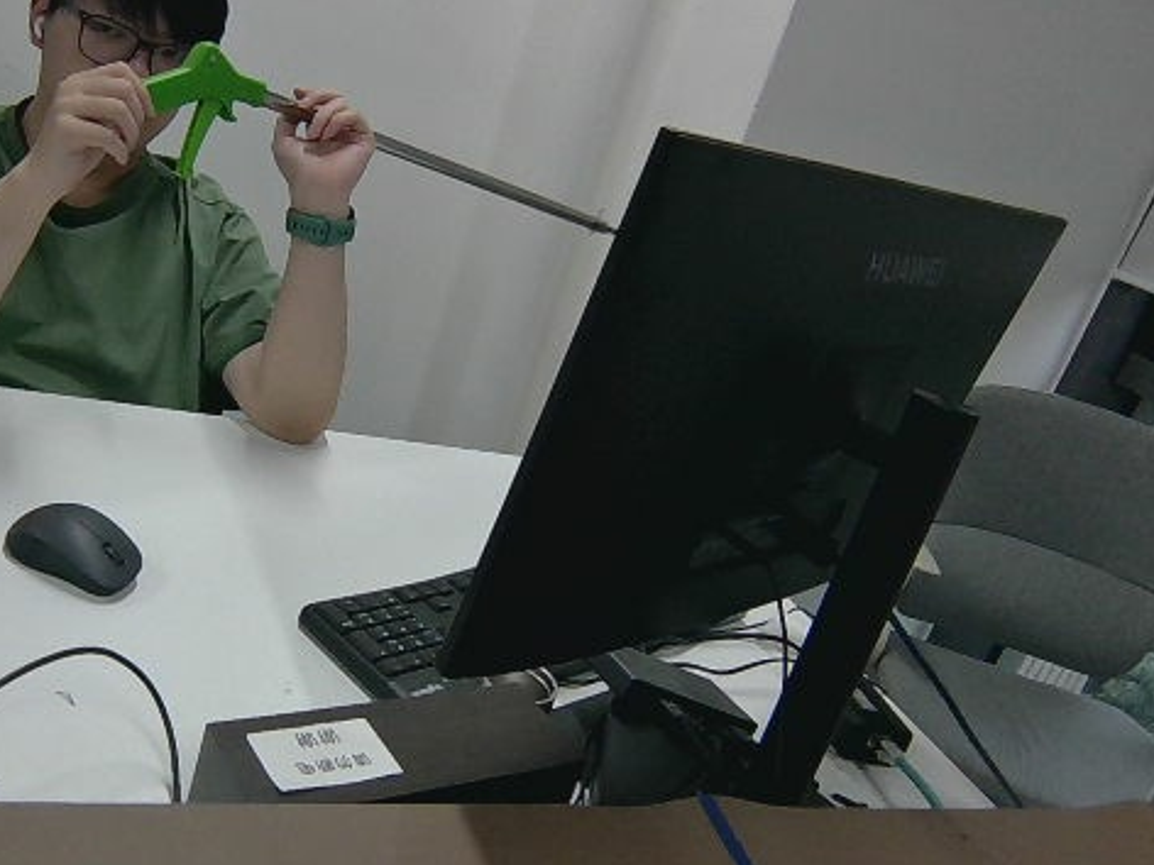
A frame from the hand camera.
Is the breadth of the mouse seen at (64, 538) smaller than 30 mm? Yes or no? No
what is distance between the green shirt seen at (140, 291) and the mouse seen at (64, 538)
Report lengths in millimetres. Measured point to point, the green shirt seen at (140, 291) and the mouse seen at (64, 538) are 421 mm apart.
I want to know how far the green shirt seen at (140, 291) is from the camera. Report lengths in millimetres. Measured from the camera, the green shirt seen at (140, 291) is 1202 mm away.
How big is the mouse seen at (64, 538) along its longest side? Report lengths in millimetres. The true length of the mouse seen at (64, 538), not its pixel size, is 98 mm.
